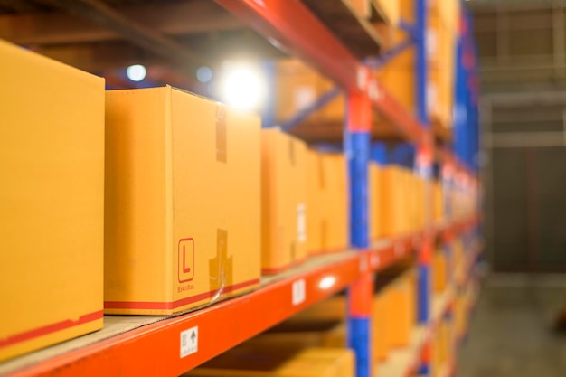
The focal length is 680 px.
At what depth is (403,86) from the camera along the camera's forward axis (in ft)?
14.6

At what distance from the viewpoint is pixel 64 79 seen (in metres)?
0.94

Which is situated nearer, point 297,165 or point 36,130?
point 36,130

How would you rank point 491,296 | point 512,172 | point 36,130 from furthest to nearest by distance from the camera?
1. point 512,172
2. point 491,296
3. point 36,130

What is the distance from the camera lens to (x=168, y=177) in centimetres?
112

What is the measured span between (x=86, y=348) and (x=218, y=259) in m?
0.46

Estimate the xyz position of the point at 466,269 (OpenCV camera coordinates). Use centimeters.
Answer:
(235, 105, 874)

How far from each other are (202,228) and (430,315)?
143 inches

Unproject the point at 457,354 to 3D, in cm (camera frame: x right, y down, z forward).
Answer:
(177, 169, 689)

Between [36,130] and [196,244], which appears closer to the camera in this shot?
[36,130]

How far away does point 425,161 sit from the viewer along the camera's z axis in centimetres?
460

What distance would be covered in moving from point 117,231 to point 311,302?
0.88m

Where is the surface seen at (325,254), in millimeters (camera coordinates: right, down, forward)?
(158, 242, 2496)

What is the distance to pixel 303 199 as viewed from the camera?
6.93 ft

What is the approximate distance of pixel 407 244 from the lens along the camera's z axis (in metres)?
3.69

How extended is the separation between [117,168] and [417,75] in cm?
349

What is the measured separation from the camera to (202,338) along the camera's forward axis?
1.21m

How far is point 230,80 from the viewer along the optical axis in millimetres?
3457

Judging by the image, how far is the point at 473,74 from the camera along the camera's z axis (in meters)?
11.3

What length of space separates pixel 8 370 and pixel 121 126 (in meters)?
0.49

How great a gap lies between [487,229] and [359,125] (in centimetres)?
1209

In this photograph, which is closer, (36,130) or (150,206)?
(36,130)

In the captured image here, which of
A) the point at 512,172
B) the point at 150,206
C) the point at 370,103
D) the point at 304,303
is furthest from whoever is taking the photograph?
the point at 512,172
